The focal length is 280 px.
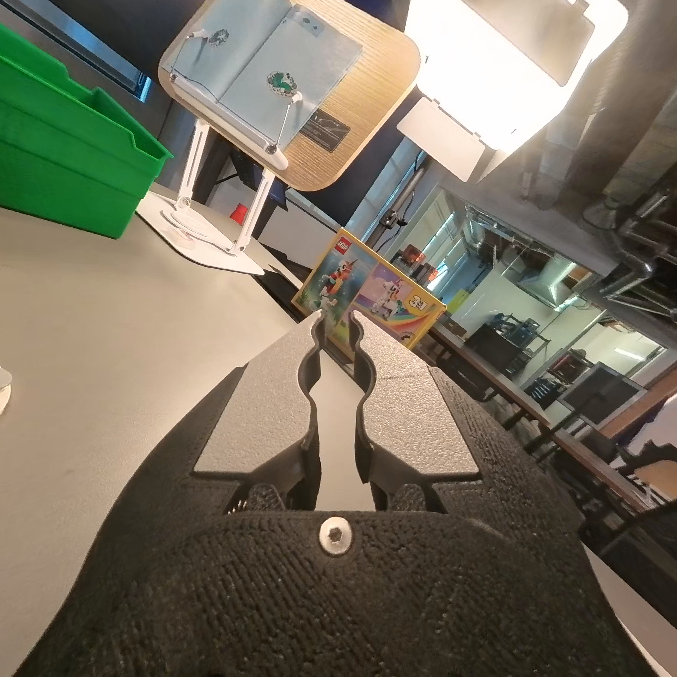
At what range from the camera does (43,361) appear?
0.15m

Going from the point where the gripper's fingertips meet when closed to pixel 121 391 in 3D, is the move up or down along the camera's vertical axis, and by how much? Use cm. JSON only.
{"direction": "down", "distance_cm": 4.4}

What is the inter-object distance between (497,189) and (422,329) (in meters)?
5.21

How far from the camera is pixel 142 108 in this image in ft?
7.00

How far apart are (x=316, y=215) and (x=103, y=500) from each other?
4.18m

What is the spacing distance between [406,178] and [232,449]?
17.610 ft

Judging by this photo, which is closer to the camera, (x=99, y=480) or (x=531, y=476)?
(x=531, y=476)

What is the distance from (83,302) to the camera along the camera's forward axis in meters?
0.20

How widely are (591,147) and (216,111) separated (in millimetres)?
4248

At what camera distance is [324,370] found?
1.122 ft

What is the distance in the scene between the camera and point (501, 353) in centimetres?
279.8

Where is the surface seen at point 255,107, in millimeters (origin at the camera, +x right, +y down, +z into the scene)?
(-111, -309, 380)

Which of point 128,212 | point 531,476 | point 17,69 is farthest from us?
point 128,212

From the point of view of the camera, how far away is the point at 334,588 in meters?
0.04

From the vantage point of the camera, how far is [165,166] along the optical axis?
87.77 inches

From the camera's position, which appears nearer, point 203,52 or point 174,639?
point 174,639

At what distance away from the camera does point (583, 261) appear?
3936 millimetres

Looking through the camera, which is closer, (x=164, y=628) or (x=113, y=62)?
(x=164, y=628)

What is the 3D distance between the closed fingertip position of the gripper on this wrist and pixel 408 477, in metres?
0.10

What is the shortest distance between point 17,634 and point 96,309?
0.18 meters

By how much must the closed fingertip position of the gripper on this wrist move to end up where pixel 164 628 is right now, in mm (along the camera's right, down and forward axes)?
(-24, 55, -113)

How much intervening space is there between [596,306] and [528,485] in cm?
606.8

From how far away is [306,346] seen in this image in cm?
10.6

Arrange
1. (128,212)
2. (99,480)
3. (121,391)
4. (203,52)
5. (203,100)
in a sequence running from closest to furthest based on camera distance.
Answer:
(99,480) → (121,391) → (128,212) → (203,100) → (203,52)

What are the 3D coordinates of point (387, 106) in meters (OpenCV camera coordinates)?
(0.061, -0.290, 0.354)

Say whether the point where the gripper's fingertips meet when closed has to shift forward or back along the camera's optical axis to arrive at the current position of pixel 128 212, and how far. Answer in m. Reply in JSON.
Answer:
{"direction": "forward", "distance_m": 0.128}

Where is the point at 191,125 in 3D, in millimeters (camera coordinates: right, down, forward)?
(-1080, -1572, 2095)
